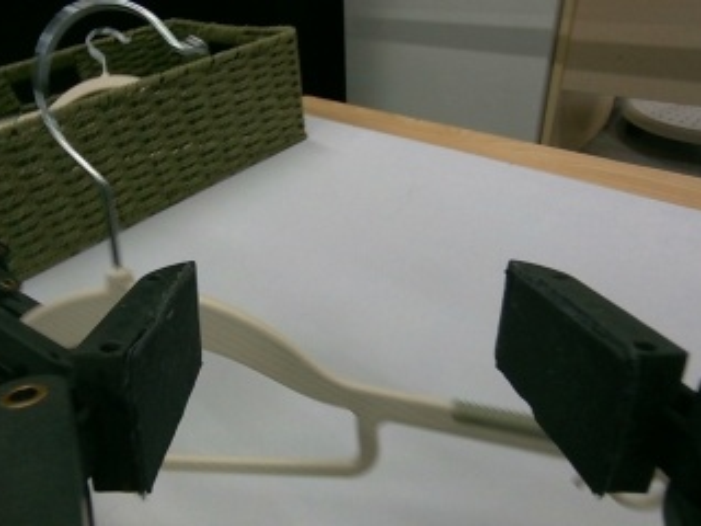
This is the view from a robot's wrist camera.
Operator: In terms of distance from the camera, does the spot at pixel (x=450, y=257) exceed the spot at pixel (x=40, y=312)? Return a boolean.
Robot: true
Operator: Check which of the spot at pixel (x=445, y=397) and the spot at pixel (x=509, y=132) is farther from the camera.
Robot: the spot at pixel (x=509, y=132)
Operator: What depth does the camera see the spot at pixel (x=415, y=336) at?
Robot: approximately 11.8 inches
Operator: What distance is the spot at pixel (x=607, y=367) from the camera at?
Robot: approximately 3.0 inches
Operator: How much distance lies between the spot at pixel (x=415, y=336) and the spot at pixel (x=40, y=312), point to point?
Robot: approximately 8.2 inches
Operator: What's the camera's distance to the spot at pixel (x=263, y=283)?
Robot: approximately 13.8 inches
